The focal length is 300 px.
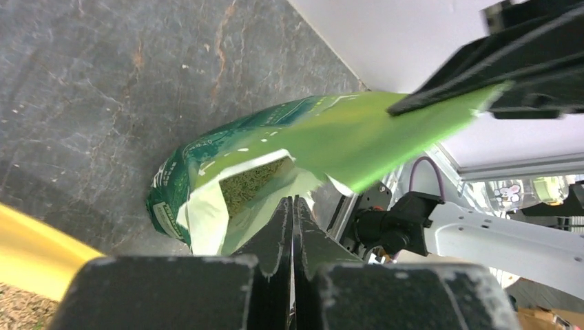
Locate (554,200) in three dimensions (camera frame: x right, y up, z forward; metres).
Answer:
(0.596, -0.080, 0.680)

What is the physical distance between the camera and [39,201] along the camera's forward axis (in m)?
0.298

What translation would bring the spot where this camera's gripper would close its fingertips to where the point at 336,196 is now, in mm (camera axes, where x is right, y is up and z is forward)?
(71, -36, 373)

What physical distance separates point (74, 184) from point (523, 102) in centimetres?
39.9

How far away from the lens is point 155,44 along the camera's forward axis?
15.07 inches

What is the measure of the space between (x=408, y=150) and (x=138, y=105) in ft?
1.094

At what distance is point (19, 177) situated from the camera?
0.292m

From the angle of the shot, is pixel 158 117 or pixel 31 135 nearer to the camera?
pixel 31 135

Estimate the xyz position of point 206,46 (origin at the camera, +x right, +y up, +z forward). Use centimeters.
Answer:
(-12.9, 17.0, 42.2)

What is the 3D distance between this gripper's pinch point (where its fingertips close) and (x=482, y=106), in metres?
0.113

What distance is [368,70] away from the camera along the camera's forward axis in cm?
59.5

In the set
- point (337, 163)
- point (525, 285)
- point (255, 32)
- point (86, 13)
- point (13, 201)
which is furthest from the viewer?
point (525, 285)

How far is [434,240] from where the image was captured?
39.4 centimetres

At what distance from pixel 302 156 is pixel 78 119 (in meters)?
0.288

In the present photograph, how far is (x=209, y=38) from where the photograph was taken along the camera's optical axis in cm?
42.7

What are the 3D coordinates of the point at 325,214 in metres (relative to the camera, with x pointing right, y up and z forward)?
(0.048, -0.082, 0.503)

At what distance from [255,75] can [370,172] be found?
0.357 meters

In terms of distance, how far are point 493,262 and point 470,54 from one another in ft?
0.893

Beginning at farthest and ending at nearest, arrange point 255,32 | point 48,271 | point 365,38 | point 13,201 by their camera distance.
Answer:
point 365,38, point 255,32, point 13,201, point 48,271

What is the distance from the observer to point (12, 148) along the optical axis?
11.50 inches

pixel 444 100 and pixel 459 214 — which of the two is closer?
pixel 444 100

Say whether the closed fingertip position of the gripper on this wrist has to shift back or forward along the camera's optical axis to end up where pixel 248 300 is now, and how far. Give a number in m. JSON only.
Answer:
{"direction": "back", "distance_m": 0.117}

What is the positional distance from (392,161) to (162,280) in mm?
136

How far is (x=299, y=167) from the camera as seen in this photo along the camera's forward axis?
173 millimetres

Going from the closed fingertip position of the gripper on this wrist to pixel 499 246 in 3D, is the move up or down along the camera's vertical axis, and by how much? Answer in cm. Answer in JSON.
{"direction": "down", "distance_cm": 7.5}

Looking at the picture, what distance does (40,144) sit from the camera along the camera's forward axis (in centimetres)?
30.5
